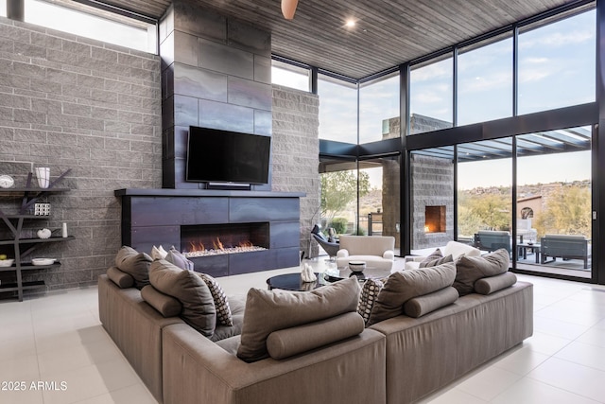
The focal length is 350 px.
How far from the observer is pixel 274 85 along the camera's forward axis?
296 inches

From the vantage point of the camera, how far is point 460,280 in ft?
9.33

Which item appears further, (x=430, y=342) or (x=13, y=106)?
(x=13, y=106)

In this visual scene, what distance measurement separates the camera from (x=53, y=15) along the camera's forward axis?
5137 mm

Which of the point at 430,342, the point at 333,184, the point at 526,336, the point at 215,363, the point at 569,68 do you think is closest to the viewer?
the point at 215,363

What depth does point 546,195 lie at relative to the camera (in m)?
6.02

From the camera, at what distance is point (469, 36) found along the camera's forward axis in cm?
689

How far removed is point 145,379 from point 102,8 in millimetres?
5608

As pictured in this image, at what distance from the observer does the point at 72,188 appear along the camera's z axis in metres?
5.06

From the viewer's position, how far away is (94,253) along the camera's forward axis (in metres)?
5.26

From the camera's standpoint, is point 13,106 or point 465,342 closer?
point 465,342

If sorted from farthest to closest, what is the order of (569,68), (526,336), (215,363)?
(569,68) > (526,336) > (215,363)

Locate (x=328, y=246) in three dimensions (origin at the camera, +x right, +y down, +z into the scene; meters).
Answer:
(0.52, 0.88, 7.01)

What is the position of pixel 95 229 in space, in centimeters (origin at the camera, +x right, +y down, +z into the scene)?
(-309, 41, 528)

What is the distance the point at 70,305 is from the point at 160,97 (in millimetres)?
3423

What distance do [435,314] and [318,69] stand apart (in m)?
7.23

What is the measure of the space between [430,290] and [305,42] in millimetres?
6005

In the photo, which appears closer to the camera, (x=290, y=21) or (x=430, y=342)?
(x=430, y=342)

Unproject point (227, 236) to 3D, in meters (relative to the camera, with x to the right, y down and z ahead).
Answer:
(-1.42, 0.64, 6.65)

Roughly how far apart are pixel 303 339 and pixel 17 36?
5.69m

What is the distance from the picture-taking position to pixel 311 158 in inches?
319

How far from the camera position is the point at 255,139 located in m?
6.46

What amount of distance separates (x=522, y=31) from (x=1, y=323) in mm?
8778
